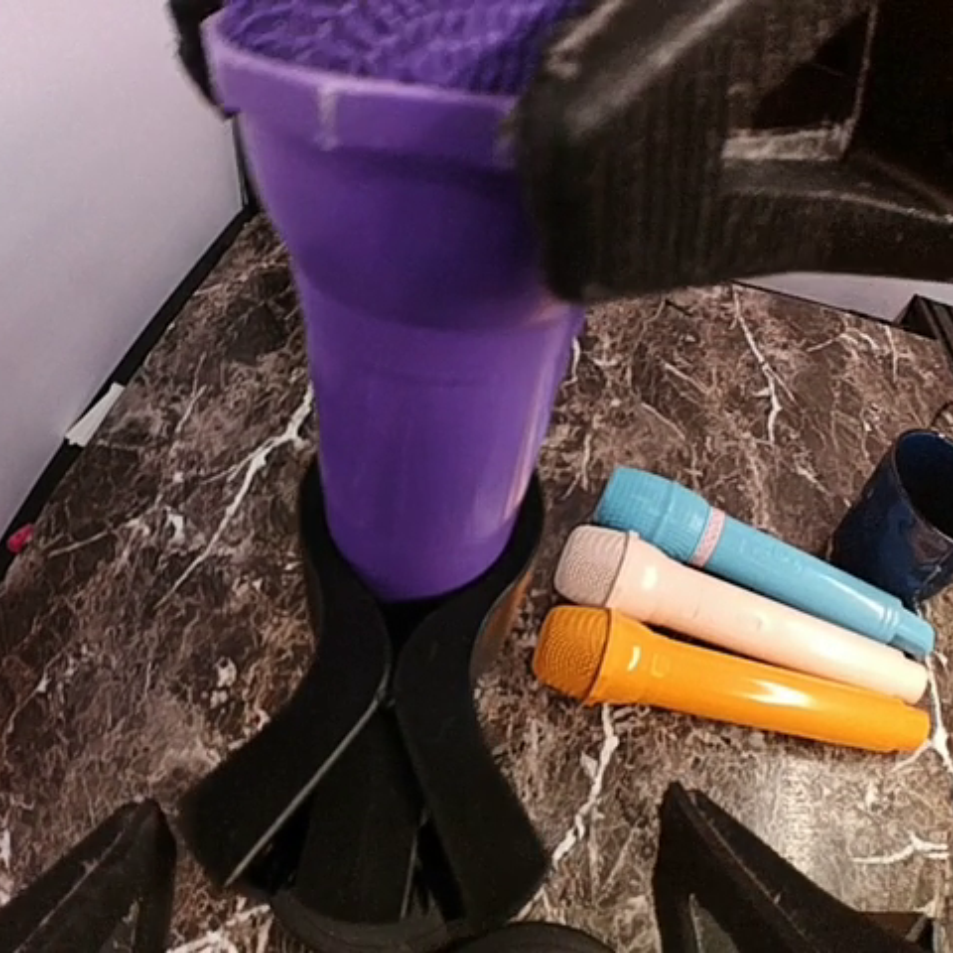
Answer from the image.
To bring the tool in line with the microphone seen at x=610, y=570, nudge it right.
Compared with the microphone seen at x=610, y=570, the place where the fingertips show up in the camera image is lower.
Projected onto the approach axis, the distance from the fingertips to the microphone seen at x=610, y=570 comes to 22 centimetres.
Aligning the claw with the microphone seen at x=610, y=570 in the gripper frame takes 10 centimetres right and 9 centimetres down.
